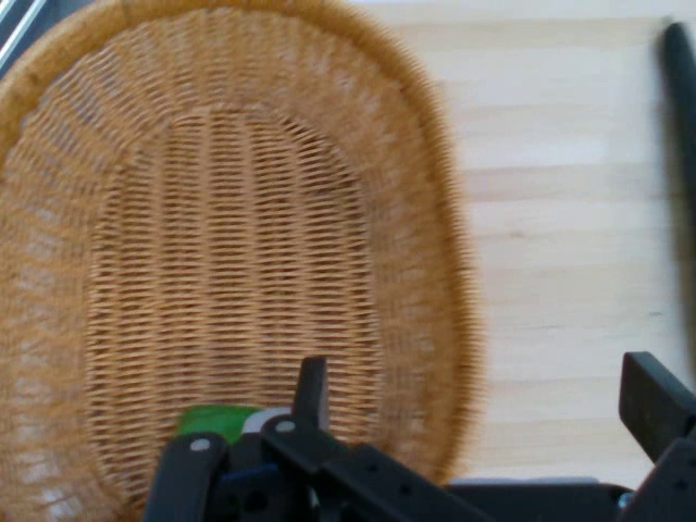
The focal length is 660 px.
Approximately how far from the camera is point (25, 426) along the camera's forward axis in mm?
332

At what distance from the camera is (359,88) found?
1.310ft

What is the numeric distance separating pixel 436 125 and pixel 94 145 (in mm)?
200

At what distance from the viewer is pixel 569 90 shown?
471 mm

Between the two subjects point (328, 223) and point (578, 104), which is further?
point (578, 104)

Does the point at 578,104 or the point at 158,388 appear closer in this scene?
the point at 158,388

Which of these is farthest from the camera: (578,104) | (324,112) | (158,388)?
(578,104)

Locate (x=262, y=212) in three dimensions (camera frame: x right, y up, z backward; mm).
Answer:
(-52, 29, -400)

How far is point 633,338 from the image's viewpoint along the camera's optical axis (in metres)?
0.409

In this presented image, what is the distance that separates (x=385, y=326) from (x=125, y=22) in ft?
0.746

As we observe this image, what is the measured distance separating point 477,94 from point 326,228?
0.525 feet

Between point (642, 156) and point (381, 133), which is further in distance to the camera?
point (642, 156)

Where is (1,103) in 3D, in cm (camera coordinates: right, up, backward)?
(-18.0, 8.1, -34.5)

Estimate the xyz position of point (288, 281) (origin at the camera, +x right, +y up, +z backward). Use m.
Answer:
(-0.035, -0.012, -0.386)

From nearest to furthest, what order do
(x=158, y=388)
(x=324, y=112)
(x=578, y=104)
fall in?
(x=158, y=388)
(x=324, y=112)
(x=578, y=104)

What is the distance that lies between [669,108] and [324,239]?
269mm

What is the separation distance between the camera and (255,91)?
0.418 metres

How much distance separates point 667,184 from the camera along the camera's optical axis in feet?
1.467

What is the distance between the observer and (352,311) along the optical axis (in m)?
0.381

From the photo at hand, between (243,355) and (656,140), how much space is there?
317 millimetres

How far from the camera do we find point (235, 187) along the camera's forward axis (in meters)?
0.405

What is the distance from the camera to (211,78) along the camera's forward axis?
0.413m

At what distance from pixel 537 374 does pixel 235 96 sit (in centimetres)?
25.5
